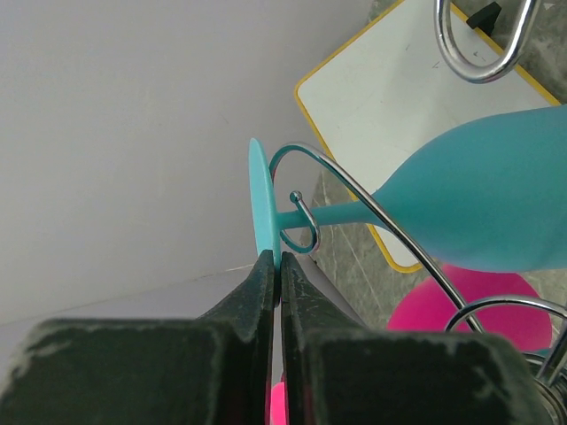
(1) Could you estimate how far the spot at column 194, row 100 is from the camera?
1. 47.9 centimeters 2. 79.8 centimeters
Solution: 1
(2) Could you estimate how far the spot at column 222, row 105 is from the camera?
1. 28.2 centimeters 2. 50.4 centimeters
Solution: 2
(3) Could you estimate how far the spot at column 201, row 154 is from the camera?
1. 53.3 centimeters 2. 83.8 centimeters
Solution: 1
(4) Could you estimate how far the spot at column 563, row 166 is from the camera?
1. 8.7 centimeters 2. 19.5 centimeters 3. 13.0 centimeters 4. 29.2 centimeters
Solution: 3
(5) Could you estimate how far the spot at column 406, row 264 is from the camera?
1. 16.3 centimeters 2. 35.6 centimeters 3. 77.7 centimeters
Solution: 2
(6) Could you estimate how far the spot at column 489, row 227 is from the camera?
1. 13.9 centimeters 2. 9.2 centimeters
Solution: 1
